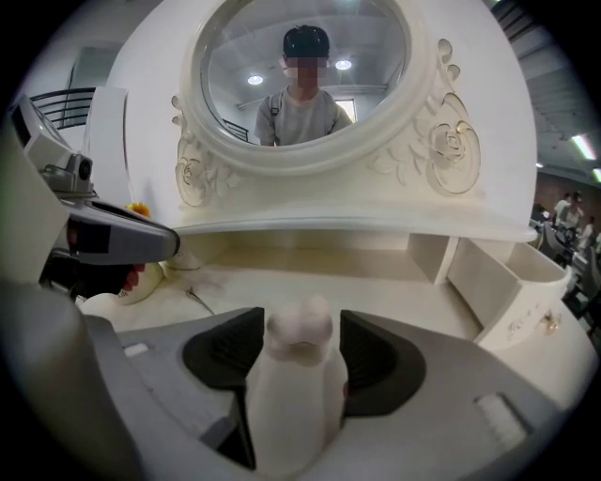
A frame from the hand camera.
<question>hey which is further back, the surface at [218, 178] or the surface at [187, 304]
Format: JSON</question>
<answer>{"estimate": "surface at [218, 178]"}</answer>
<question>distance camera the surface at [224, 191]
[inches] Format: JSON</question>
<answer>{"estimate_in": 10.7}</answer>
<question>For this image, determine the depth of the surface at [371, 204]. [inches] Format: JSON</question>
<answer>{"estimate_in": 8.2}</answer>
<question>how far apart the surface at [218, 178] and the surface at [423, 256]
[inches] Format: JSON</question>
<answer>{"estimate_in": 15.8}</answer>
